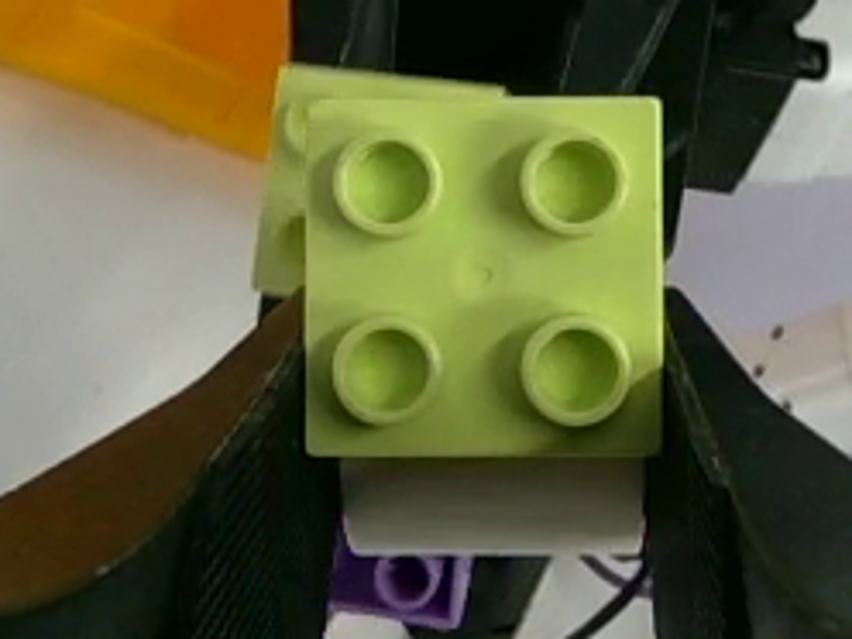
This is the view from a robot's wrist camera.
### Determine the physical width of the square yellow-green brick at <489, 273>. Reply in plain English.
The square yellow-green brick at <489, 273> measures 3.1 cm across.

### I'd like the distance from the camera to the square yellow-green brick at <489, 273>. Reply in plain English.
The square yellow-green brick at <489, 273> has a depth from the camera of 11.7 cm.

